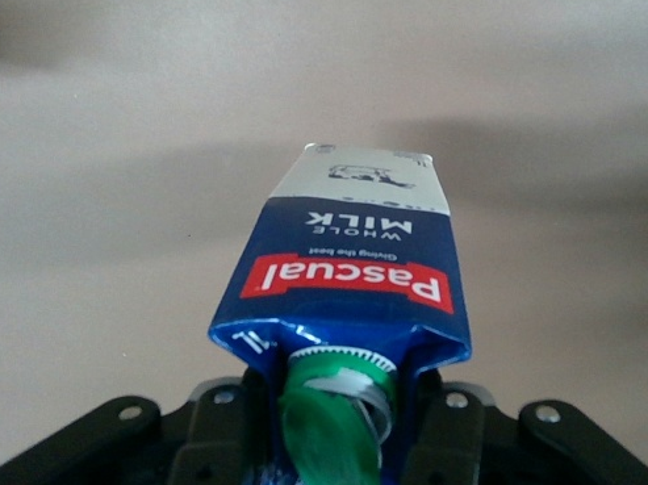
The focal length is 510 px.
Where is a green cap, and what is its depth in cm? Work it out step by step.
Pixel: (338, 397)
Edge pixels: (281, 419), (391, 419)
Size in pixels = 391 - 281 = 110 px
Real size ≈ 2.6 cm
Distance from the camera = focal length · real size / size in pixels = 510 · 2.6 / 110 = 12.1 cm
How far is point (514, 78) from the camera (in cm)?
45.3
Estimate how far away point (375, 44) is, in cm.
44.3
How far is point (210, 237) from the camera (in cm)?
49.2
